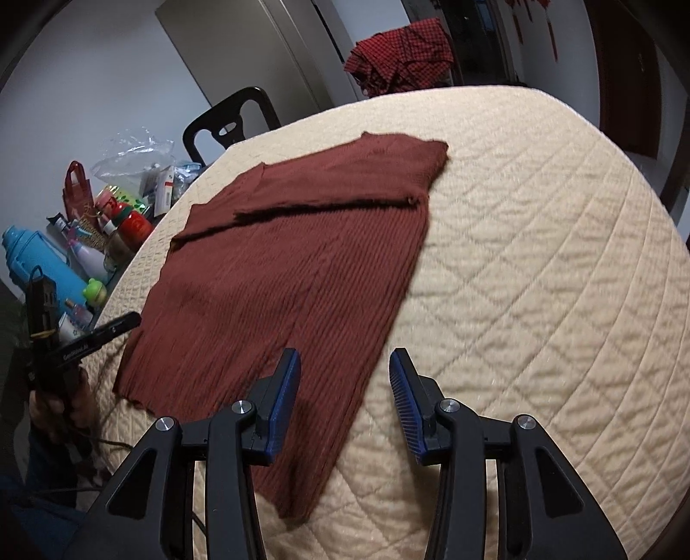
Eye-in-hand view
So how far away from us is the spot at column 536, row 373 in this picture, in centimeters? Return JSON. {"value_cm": 10.1}
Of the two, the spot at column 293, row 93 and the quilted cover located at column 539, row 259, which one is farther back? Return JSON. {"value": "spot at column 293, row 93"}
